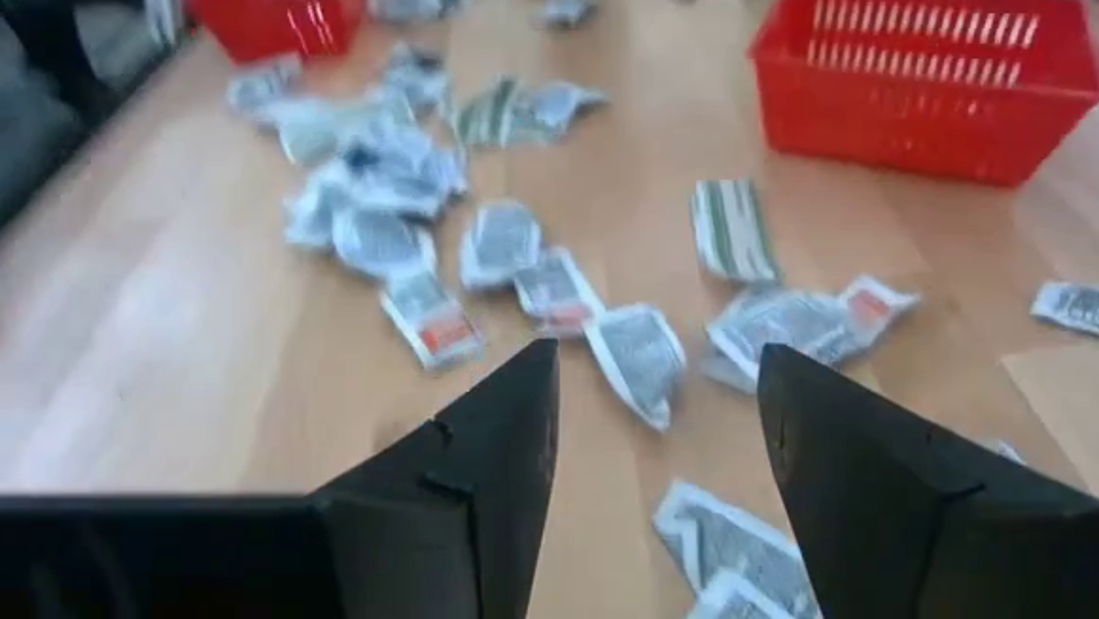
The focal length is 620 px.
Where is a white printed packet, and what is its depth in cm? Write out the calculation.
Position in the image: (632, 337)
Endpoints: (611, 384), (680, 347)
Size in pixels = √((680 - 611)² + (384 - 347)²) = 78 px
True size ≈ 3.1 cm
Distance from the camera = focal length × true size / size in pixels = 620 × 3.1 / 78 = 24.6 cm
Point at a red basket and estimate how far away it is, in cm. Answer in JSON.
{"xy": [931, 80], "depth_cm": 27.3}
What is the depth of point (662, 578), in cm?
17.2
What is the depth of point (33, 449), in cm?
23.0
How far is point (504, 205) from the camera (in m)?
0.296
